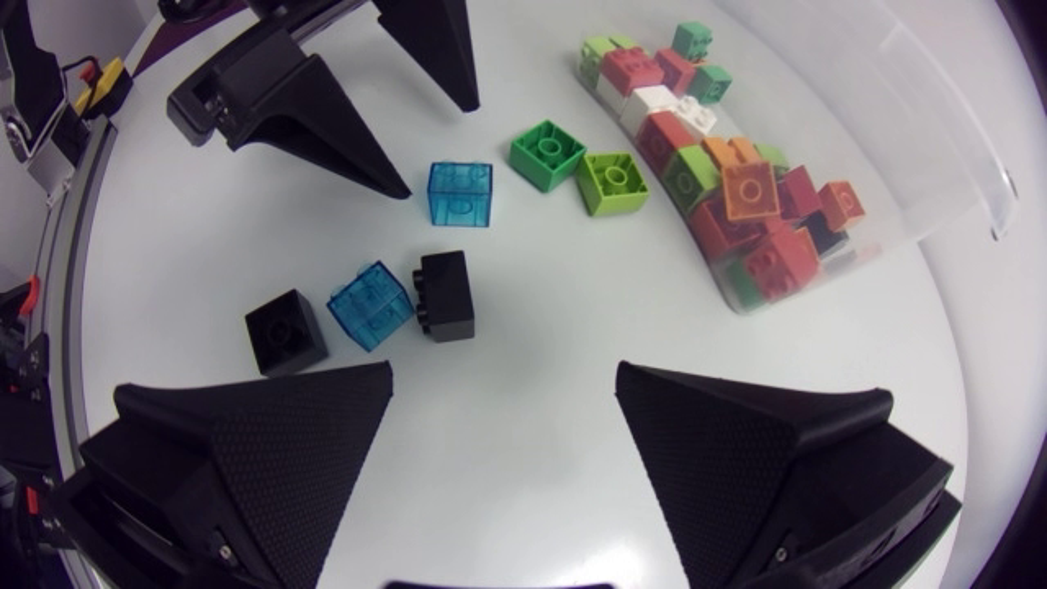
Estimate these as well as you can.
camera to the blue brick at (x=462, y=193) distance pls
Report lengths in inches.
7.0
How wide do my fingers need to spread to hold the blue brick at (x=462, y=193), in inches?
1.2
